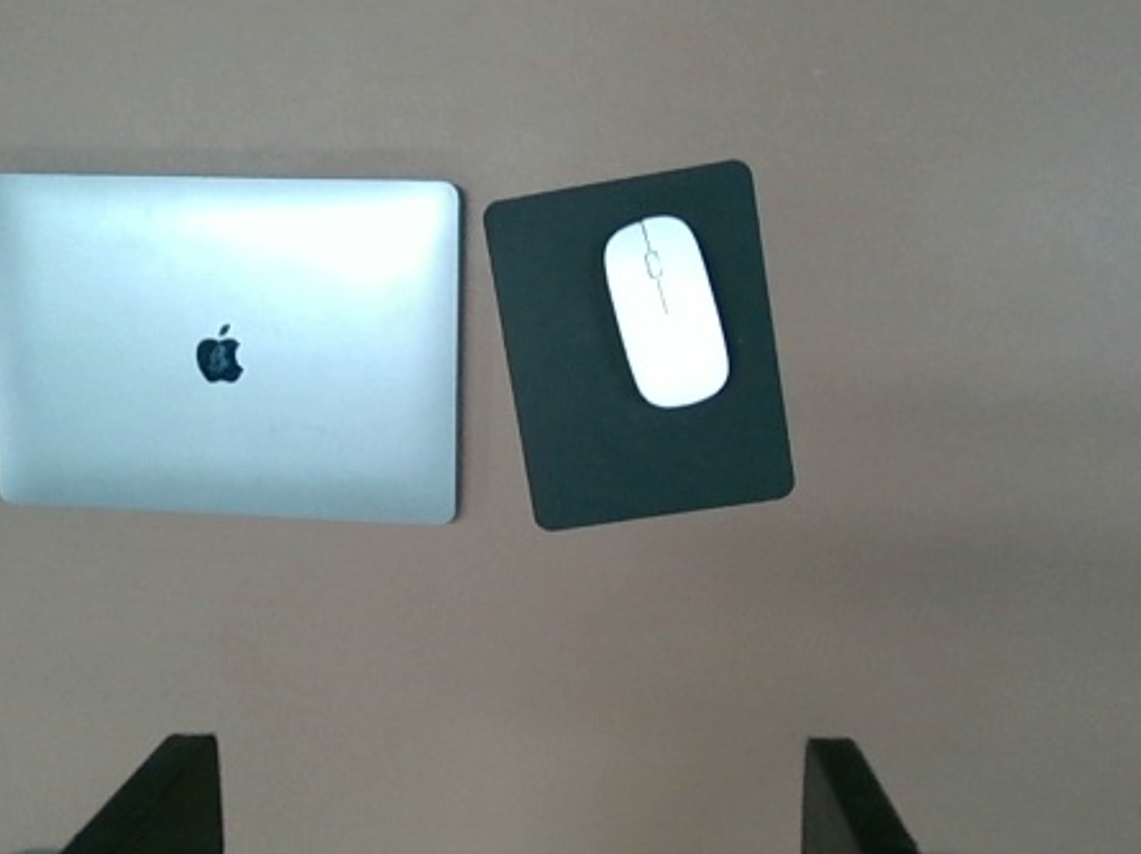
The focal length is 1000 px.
<question>If the gripper drifted off the silver laptop and ended up over the mouse, which way did it drift, left or right?
1: left
2: right</question>
<answer>2: right</answer>
<question>If a short strip of tape had to go all the way around its width, which is it more likely to reach around, the mouse or the silver laptop?
1: the silver laptop
2: the mouse</question>
<answer>2: the mouse</answer>
<question>If the mouse were exchanged with the silver laptop, would the mouse have to travel leftward in the camera's view?
1: yes
2: no</question>
<answer>1: yes</answer>
